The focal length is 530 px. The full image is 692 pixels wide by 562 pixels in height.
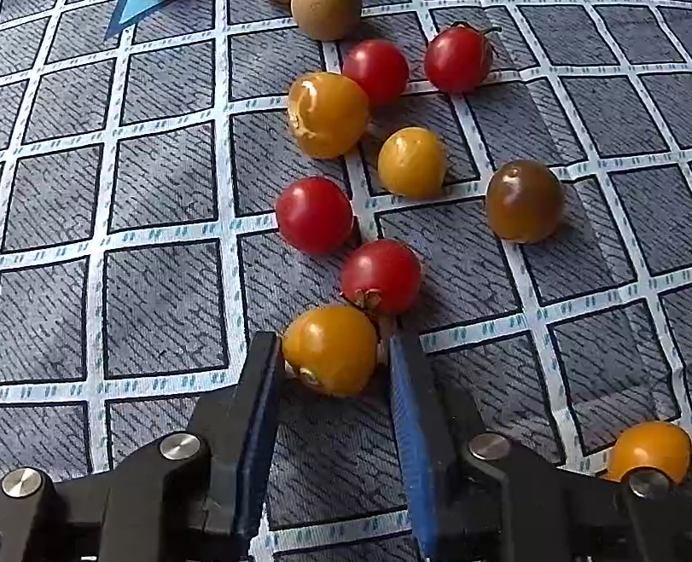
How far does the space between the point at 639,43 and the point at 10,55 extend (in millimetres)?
270

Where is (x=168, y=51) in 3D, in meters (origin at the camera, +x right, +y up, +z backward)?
(-0.067, 0.084, -0.175)

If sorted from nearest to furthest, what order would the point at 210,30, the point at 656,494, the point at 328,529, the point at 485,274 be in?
the point at 656,494 → the point at 328,529 → the point at 485,274 → the point at 210,30

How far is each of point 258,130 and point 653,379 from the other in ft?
0.454

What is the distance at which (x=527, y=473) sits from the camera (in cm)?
7.6

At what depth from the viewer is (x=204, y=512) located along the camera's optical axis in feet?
0.244

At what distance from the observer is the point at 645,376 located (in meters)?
0.127

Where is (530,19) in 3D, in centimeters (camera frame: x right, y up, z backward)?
(7.5, 10.2, -18.2)

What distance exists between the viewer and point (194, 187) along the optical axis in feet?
0.489

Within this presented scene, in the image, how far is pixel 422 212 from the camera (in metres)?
0.148

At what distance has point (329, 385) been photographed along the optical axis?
117mm

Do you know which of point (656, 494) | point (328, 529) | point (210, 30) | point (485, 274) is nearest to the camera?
point (656, 494)

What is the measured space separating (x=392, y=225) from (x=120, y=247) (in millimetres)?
77

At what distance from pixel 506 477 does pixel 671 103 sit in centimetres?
16.7

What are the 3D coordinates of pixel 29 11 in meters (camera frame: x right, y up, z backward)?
(-0.150, 0.121, -0.190)

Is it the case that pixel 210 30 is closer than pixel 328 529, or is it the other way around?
pixel 328 529

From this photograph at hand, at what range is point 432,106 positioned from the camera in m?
0.164

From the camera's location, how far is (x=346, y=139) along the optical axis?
0.474 feet

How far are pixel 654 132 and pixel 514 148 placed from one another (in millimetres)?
59

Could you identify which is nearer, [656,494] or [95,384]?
[656,494]

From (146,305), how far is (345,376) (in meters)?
0.058

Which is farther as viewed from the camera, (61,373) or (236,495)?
(61,373)

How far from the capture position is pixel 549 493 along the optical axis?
7.2 centimetres
